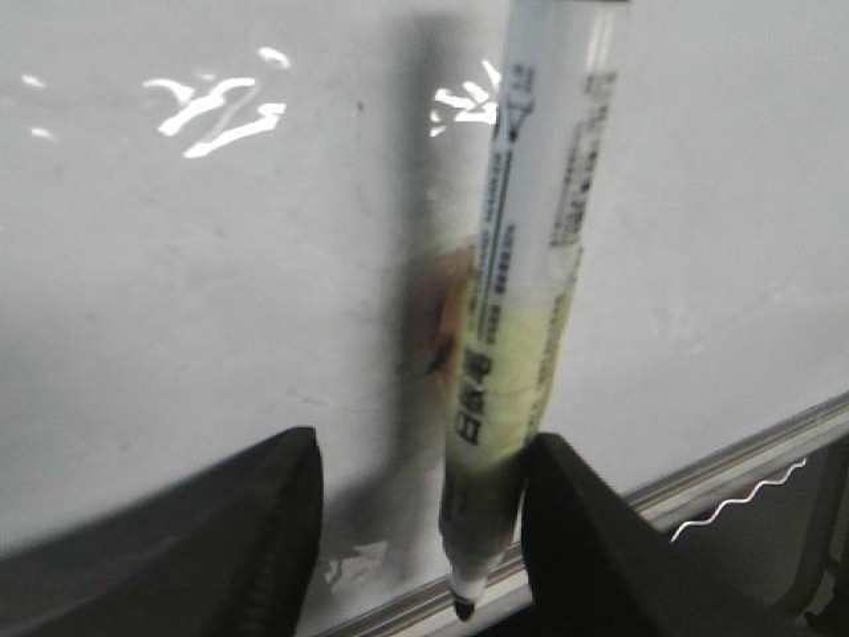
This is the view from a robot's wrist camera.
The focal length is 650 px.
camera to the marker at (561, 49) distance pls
about 0.077 meters

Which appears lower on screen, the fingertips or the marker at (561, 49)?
the fingertips

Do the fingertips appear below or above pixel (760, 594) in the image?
above

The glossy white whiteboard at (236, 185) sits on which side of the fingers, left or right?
left

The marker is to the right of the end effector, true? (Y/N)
Y

